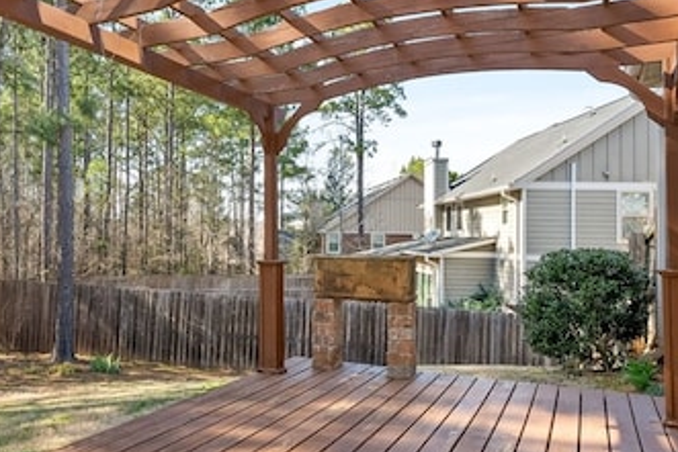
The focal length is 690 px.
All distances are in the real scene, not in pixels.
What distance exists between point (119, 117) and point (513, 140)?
12709 millimetres

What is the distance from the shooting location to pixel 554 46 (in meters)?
4.95

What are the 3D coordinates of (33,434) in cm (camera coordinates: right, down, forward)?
(-221, 152, 473)

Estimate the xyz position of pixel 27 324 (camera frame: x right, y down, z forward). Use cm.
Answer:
(-548, 173, 1151)

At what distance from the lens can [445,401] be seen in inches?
210

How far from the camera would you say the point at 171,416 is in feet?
15.5

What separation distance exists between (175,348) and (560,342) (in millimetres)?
6024

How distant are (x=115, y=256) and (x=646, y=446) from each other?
1581cm

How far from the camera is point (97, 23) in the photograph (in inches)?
158

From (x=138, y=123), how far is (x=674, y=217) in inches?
654

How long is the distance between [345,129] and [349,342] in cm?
1045

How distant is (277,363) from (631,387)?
10.7 ft

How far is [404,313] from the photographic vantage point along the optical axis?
617cm

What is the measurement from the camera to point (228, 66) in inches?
209

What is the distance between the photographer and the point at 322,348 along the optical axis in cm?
652

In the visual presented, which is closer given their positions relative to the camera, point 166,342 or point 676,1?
point 676,1

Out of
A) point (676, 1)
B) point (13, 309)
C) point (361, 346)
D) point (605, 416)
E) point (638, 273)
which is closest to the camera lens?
point (676, 1)

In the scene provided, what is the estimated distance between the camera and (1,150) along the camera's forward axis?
15455 mm

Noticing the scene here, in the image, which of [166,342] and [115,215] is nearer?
[166,342]

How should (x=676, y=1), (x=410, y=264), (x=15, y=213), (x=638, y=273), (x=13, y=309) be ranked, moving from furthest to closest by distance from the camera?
(x=15, y=213)
(x=13, y=309)
(x=638, y=273)
(x=410, y=264)
(x=676, y=1)

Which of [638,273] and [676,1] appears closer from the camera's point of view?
[676,1]

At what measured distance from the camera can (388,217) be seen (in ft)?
91.5

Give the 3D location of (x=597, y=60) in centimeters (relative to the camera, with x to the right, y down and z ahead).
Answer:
(177, -115, 514)
